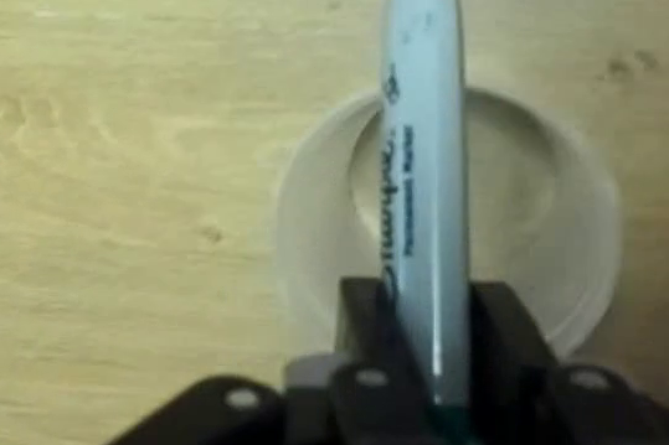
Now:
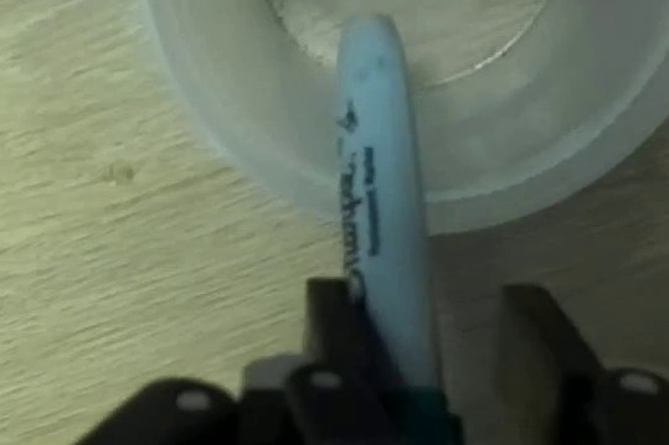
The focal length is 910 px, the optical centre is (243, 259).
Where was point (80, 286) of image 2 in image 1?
[155, 288]
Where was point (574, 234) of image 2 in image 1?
hidden
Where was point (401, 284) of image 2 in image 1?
moved
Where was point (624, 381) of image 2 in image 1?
on the gripper
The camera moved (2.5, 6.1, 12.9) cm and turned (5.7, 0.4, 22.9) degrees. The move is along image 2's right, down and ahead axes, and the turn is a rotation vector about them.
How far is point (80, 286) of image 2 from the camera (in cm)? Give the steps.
Match in image 1: (155, 288)
Lens distortion: small
With the camera's turn undone = (155, 288) rotated by (-5.7, -0.4, -22.9) degrees = (184, 411)
Parallax in y = 411 - 286 = 125 px
Pixels from centre = 411 - 259 = 152 px
Depth = (focal length × move down - pixels from centre × move ahead) / parallax = (910 × 6.1 - 152 × 12.9) / 125 = (5551 - 1960.8) / 125 = 3590.2 / 125 = 28.7 cm
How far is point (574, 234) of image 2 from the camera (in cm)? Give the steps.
Match in image 1: hidden, so can't triangulate
Depth by eye ≈ 26.5 cm
